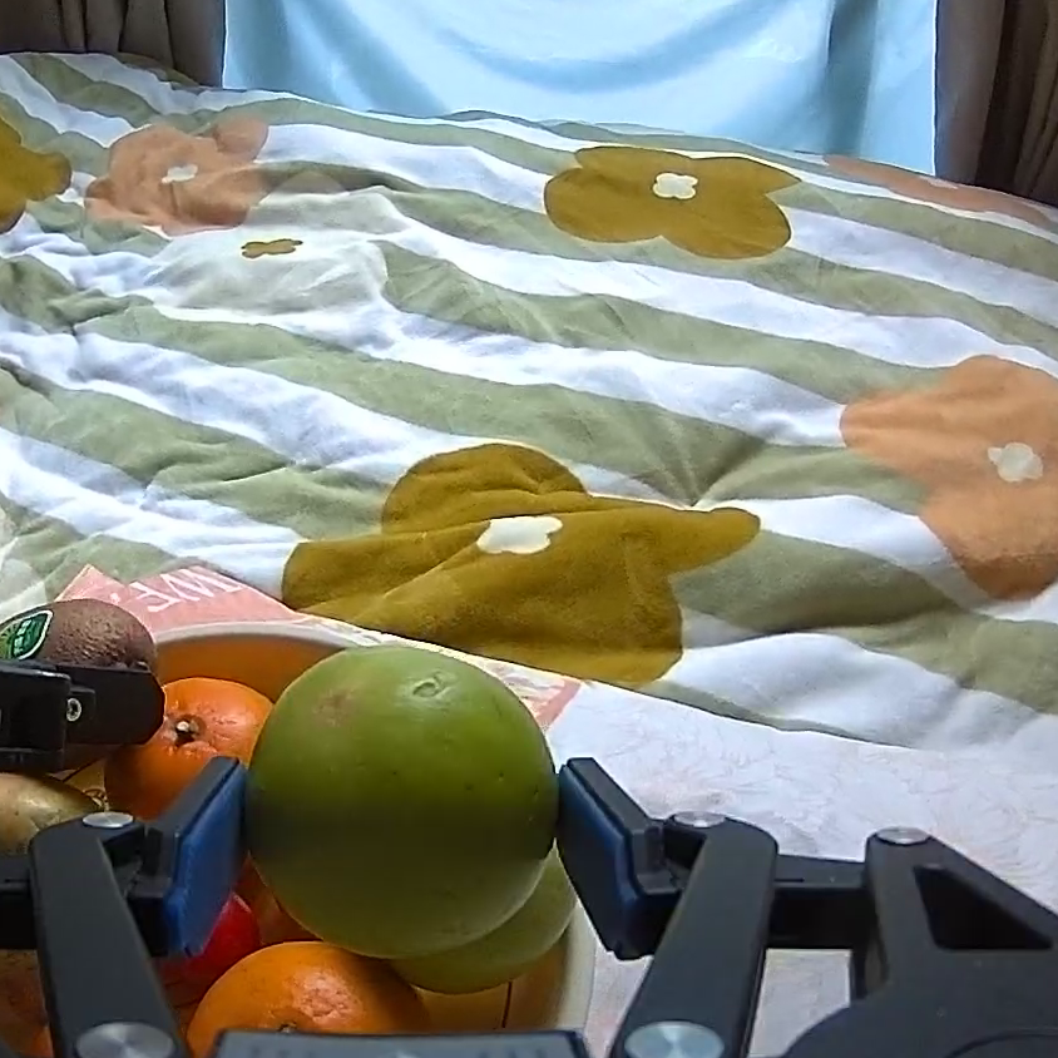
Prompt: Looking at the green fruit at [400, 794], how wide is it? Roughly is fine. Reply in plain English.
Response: My estimate is 43 mm.

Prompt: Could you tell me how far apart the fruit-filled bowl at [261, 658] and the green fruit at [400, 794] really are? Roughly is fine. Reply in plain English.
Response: Looks like 166 mm.

